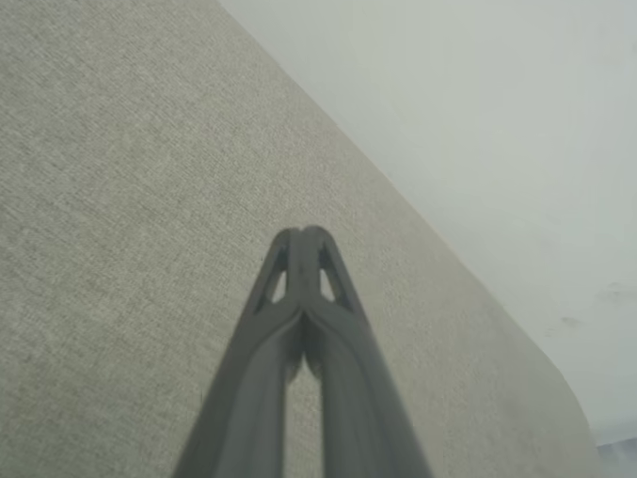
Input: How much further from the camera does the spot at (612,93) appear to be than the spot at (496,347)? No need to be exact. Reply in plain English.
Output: Along the optical axis, the spot at (612,93) is offset behind the spot at (496,347) by 11 centimeters.
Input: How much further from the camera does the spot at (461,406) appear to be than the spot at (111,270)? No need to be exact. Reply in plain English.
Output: Along the optical axis, the spot at (461,406) is offset behind the spot at (111,270) by 16 centimeters.
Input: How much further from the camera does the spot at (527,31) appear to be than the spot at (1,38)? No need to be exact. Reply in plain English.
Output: Along the optical axis, the spot at (527,31) is offset behind the spot at (1,38) by 34 centimeters.
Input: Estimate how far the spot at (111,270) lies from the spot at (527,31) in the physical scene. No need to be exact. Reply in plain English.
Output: A straight line from the spot at (527,31) to the spot at (111,270) would be 55 centimeters long.
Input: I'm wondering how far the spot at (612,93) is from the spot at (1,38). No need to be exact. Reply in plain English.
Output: The Euclidean distance from the spot at (1,38) to the spot at (612,93) measures 65 centimeters.
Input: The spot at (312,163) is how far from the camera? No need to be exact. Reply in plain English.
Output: The z-distance from the camera to the spot at (312,163) is 36 centimeters.
